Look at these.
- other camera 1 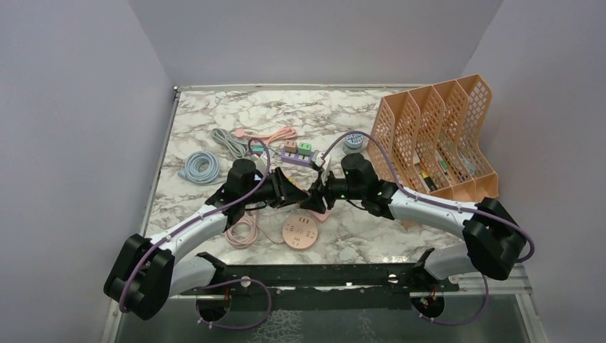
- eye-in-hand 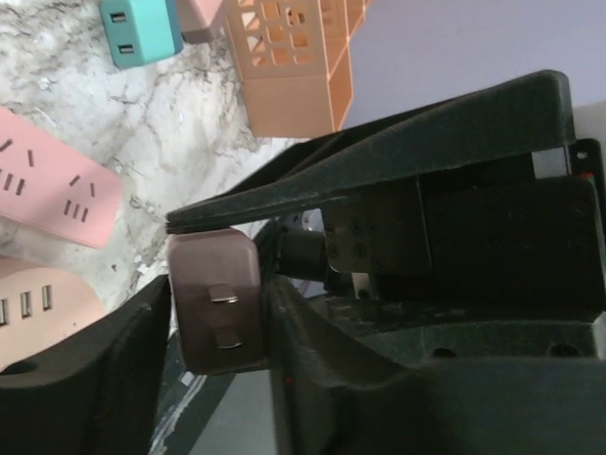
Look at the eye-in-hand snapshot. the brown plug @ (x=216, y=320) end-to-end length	0.04 m
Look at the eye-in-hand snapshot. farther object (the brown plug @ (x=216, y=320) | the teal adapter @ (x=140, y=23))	the teal adapter
